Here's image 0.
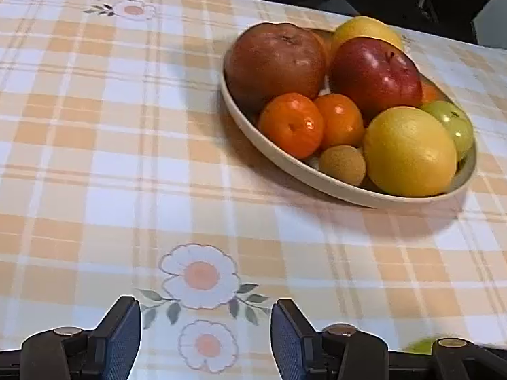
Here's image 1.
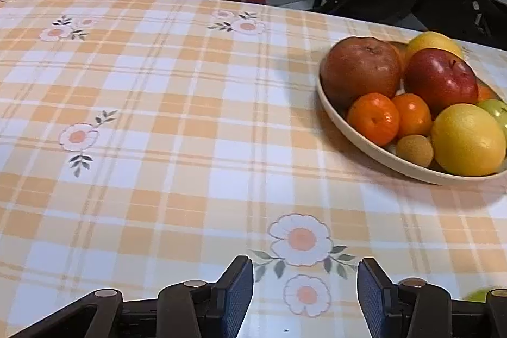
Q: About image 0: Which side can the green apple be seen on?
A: Right
